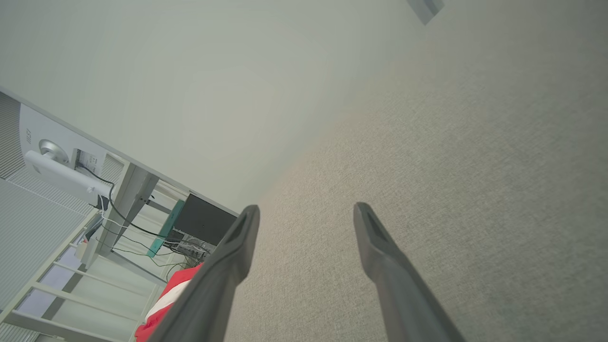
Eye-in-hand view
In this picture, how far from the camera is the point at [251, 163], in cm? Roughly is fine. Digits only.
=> 88
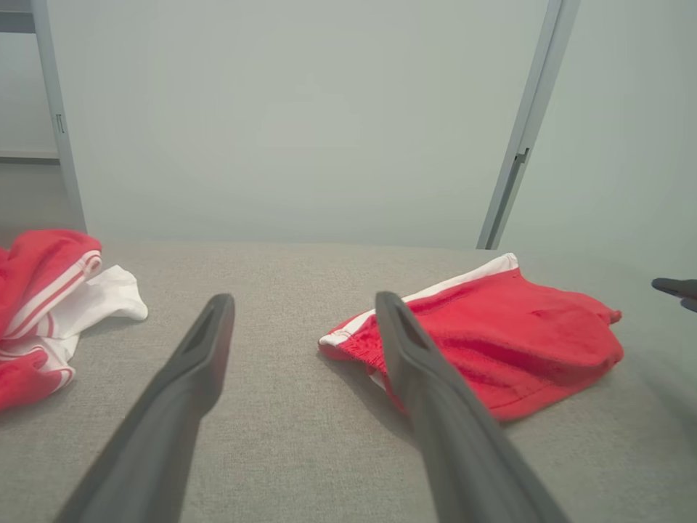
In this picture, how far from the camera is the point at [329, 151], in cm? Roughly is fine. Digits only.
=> 78
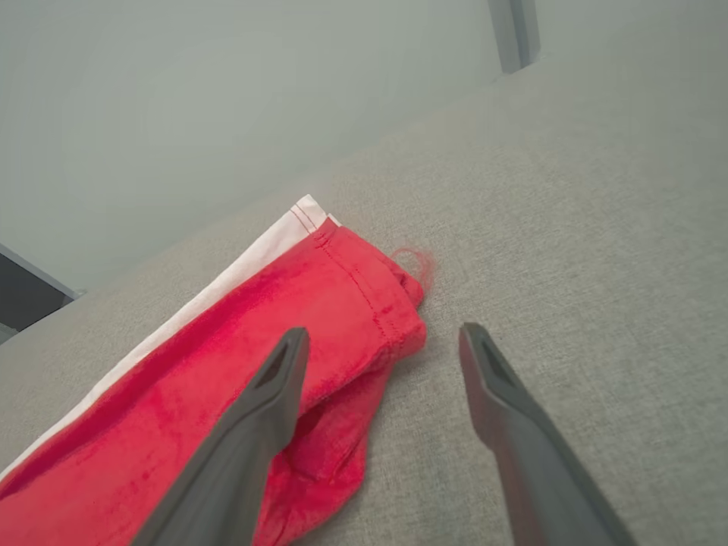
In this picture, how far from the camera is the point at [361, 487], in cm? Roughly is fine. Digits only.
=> 14
